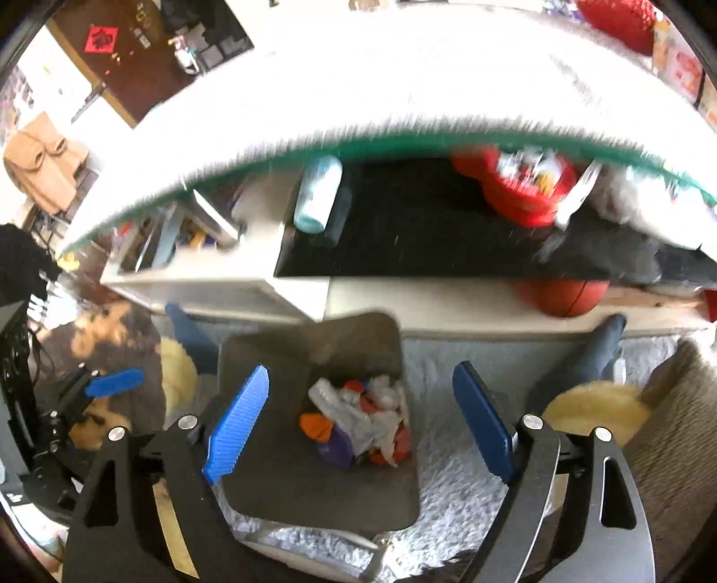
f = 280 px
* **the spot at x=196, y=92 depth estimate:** 28.5 cm
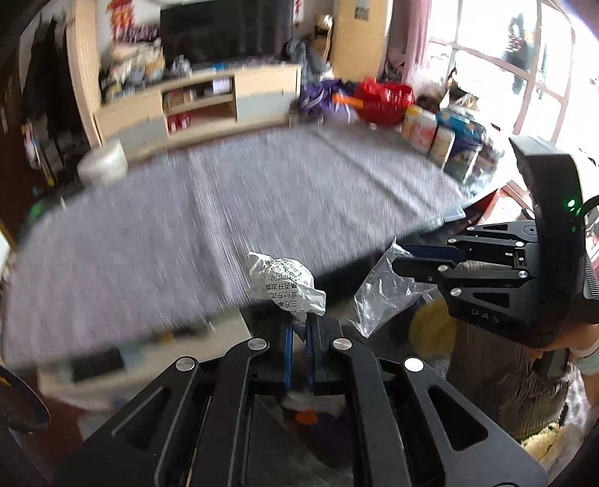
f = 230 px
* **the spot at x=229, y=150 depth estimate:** 45.0 cm
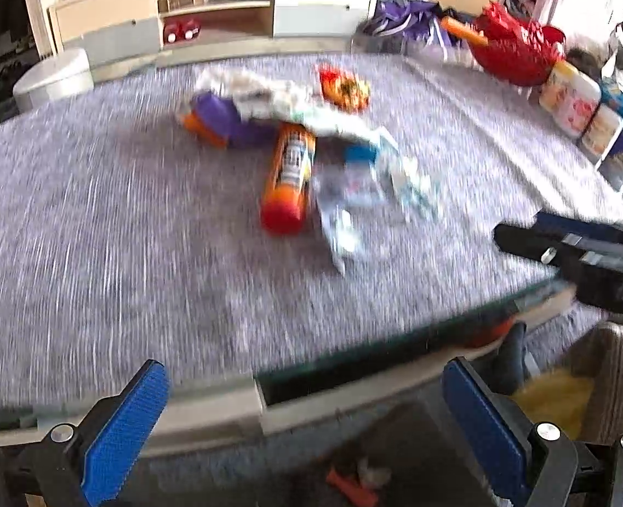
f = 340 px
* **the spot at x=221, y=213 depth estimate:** 22.0 cm
